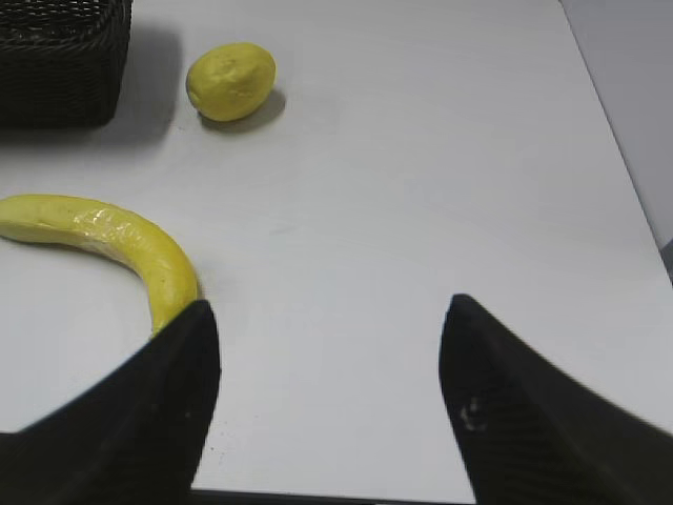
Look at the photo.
Input: The banana — depth?
A) 172 millimeters
B) 675 millimeters
C) 341 millimeters
Output: C) 341 millimeters
Input: How much jaw opening does the lemon require?
A) 78 millimeters
B) 27 millimeters
C) 46 millimeters
D) 133 millimeters
Output: A) 78 millimeters
